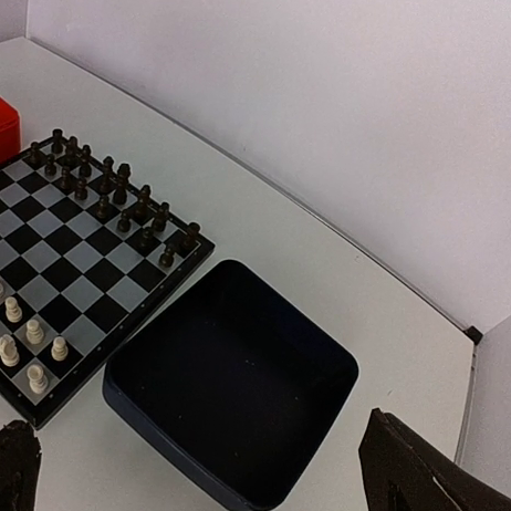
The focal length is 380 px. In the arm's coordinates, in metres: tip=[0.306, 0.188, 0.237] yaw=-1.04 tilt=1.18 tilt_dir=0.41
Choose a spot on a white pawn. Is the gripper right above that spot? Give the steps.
White pawn: pixel (59, 351)
Spot straight below the gripper: (123, 494)
Offset right in the picture ≈ -0.067 m
Offset up in the picture ≈ 0.113 m
Picture right, in the arm's axes = (cos(yaw), sin(yaw)) = (cos(-1.04), sin(-1.04)) = (0.506, -0.862)
Picture up, in the arm's axes = (-sin(yaw), cos(yaw)) = (0.862, 0.506)
Move = offset right * picture right + offset up * picture up = -0.067 * (0.506, -0.862) + 0.113 * (0.862, 0.506) = (0.064, 0.115) m
New position = tip + move = (0.306, 0.188) + (0.064, 0.115) = (0.370, 0.303) m
Distance to move = sqrt(0.064^2 + 0.115^2) = 0.132 m
Lined up (within 0.02 m)? 0.132 >= 0.02, so no
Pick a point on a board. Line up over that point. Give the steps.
Board: pixel (81, 277)
Spot straight below the gripper: (123, 494)
Offset right in the picture ≈ -0.061 m
Offset up in the picture ≈ 0.204 m
Picture right, in the arm's axes = (cos(yaw), sin(yaw)) = (cos(-1.04), sin(-1.04)) = (0.506, -0.862)
Picture up, in the arm's axes = (-sin(yaw), cos(yaw)) = (0.862, 0.506)
Move = offset right * picture right + offset up * picture up = -0.061 * (0.506, -0.862) + 0.204 * (0.862, 0.506) = (0.145, 0.156) m
New position = tip + move = (0.306, 0.188) + (0.145, 0.156) = (0.451, 0.344) m
Distance to move = sqrt(0.145^2 + 0.156^2) = 0.213 m
Already lined up (within 0.02 m)? 0.213 >= 0.02, so no
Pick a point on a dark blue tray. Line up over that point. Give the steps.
Dark blue tray: pixel (230, 384)
Spot straight below the gripper: (123, 494)
Offset right in the picture ≈ 0.100 m
Offset up in the picture ≈ 0.113 m
Picture right, in the arm's axes = (cos(yaw), sin(yaw)) = (cos(-1.04), sin(-1.04)) = (0.506, -0.862)
Picture up, in the arm's axes = (-sin(yaw), cos(yaw)) = (0.862, 0.506)
Move = offset right * picture right + offset up * picture up = 0.100 * (0.506, -0.862) + 0.113 * (0.862, 0.506) = (0.148, -0.029) m
New position = tip + move = (0.306, 0.188) + (0.148, -0.029) = (0.454, 0.159) m
Distance to move = sqrt(0.148^2 + (-0.029)^2) = 0.151 m
Already lined up (within 0.02 m)? 0.151 >= 0.02, so no
